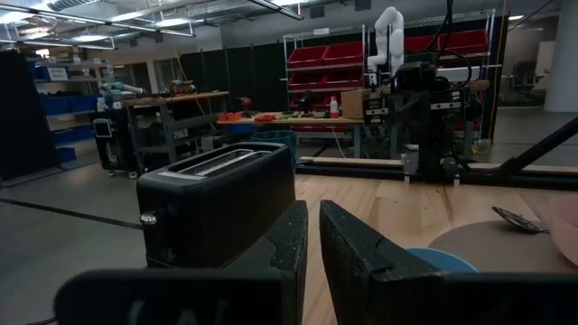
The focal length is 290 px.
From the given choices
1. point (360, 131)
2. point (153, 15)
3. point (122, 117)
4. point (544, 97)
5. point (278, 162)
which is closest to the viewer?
point (278, 162)

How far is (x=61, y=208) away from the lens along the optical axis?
9.828ft

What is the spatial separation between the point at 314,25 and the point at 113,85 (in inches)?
132.23

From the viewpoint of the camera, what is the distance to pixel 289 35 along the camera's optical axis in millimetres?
4870

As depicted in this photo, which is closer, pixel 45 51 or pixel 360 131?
pixel 360 131

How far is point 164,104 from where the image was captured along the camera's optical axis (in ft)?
11.283

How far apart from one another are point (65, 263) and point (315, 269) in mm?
2360

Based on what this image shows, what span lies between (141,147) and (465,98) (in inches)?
154.12

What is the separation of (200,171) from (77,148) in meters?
6.079

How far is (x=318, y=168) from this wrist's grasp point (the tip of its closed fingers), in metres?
0.729

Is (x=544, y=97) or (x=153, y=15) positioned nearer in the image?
(x=544, y=97)

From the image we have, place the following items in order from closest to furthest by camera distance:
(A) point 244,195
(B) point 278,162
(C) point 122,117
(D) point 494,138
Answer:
(A) point 244,195, (B) point 278,162, (C) point 122,117, (D) point 494,138

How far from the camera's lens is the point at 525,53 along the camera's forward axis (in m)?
4.622

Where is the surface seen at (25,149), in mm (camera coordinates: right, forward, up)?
(-3790, 4132, 229)

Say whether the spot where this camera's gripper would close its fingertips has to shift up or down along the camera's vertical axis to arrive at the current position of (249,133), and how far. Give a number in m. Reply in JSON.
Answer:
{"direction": "up", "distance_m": 0.383}

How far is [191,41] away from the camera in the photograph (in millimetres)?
5351

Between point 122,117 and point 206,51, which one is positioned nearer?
point 122,117

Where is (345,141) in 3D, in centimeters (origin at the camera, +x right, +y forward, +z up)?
(72.7, 392.0, 32.3)

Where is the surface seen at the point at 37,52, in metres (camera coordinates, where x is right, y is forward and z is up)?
(-4.318, 4.929, 1.918)

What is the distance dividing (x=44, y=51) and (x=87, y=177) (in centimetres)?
276.0

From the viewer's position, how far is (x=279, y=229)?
0.079 m

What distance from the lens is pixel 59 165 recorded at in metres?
4.587

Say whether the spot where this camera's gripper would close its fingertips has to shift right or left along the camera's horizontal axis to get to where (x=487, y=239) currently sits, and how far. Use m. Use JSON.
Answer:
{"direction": "right", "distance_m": 0.297}

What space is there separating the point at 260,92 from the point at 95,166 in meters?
2.858

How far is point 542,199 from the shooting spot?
0.576 metres

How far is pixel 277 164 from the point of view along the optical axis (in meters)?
0.432

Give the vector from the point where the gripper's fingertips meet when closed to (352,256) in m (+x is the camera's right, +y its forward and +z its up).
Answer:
(0.005, -0.040, -0.003)
